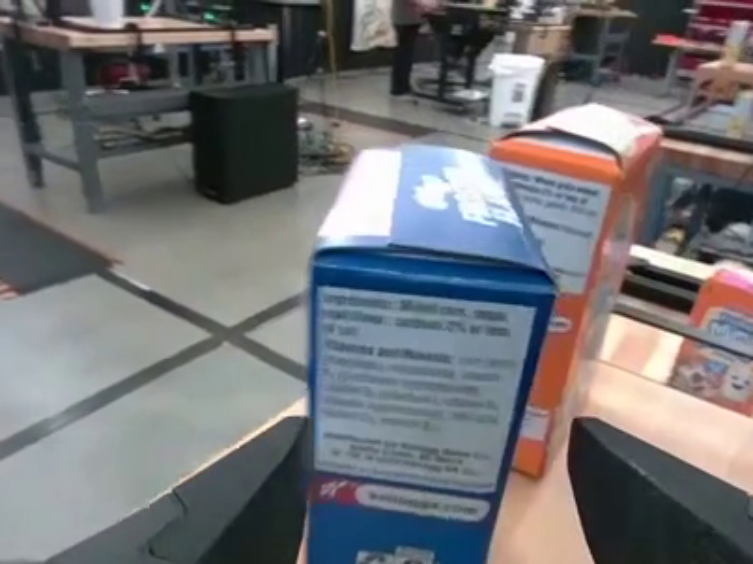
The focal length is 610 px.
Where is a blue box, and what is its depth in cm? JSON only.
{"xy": [426, 355], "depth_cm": 11.0}
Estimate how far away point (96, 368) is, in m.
1.991
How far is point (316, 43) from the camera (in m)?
4.703
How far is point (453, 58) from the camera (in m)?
6.163
